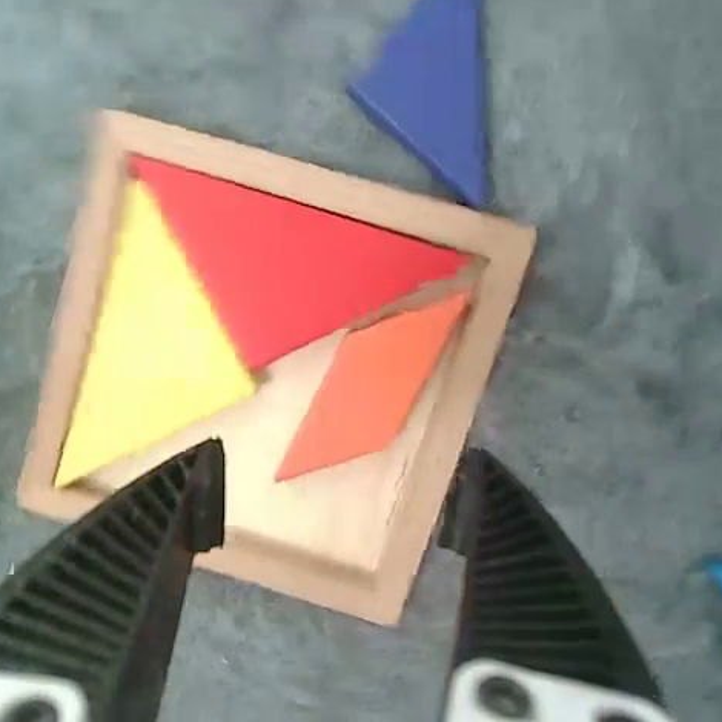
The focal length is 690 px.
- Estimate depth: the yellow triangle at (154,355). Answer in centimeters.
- approx. 20.0 centimeters
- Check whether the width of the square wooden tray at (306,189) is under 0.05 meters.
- nope
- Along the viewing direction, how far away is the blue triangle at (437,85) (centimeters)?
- approx. 17.9 centimeters
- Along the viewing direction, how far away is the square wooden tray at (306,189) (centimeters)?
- approx. 18.7 centimeters
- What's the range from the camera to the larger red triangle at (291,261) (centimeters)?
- approx. 19.0 centimeters
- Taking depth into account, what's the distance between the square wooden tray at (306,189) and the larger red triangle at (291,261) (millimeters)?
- approx. 20 millimeters
